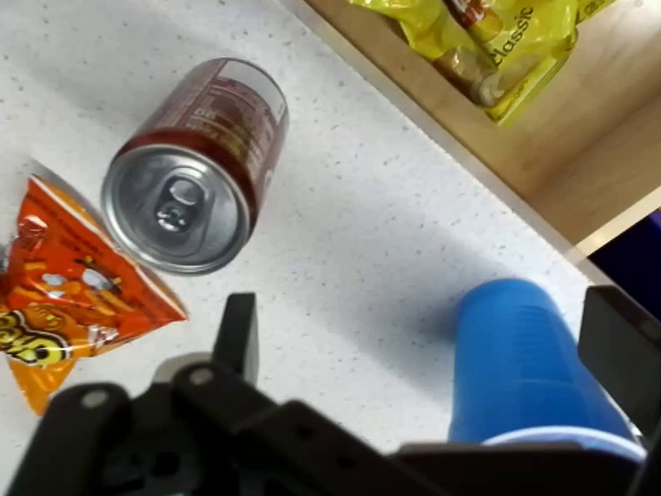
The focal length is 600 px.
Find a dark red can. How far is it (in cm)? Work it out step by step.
Pixel: (197, 164)
Opposite edges: (128, 140), (268, 187)
Apparent size = √((268 - 128)² + (187 - 140)²) = 148 px
Real size ≈ 5.3 cm
Distance = focal length · real size / apparent size = 600 · 5.3 / 148 = 21.5 cm
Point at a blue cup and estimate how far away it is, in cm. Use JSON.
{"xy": [515, 368], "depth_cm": 27.6}
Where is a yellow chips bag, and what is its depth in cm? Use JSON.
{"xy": [499, 21], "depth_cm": 35.7}
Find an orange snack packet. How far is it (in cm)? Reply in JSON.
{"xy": [61, 302], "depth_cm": 31.6}
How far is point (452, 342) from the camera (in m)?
0.37
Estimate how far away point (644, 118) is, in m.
0.42
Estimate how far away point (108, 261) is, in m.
0.34
